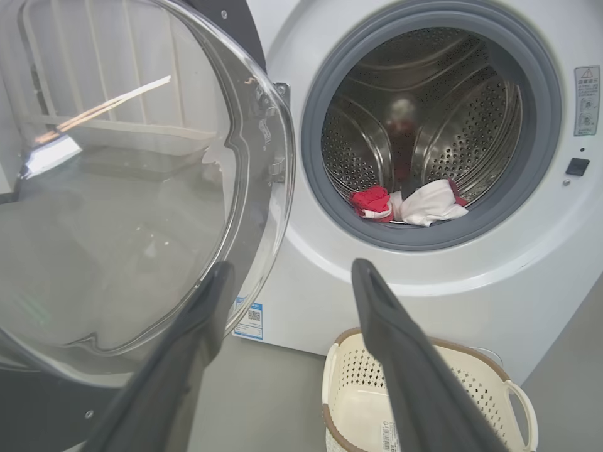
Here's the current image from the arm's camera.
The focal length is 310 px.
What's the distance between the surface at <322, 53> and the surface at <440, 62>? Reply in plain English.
Roughly 35 cm.
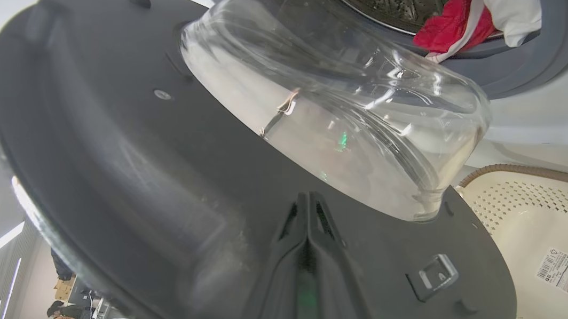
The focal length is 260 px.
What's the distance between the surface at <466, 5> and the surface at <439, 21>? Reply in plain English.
Roughly 3 cm.
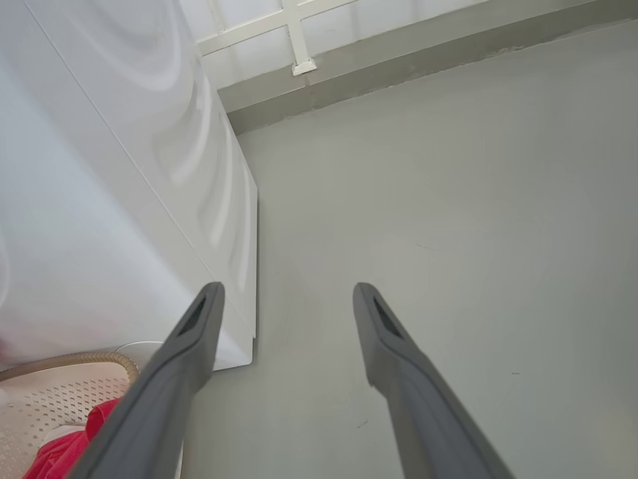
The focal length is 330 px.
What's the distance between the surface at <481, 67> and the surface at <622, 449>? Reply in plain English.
Roughly 83 cm.
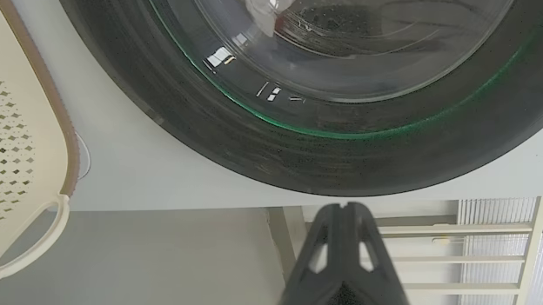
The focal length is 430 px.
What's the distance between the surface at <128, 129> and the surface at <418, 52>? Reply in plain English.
Roughly 33 cm.
